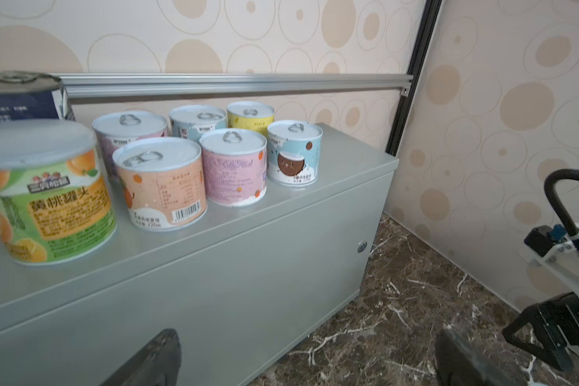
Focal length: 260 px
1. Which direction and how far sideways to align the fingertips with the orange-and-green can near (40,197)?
Left by 18.4cm.
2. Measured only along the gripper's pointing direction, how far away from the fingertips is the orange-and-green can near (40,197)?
10.1cm.
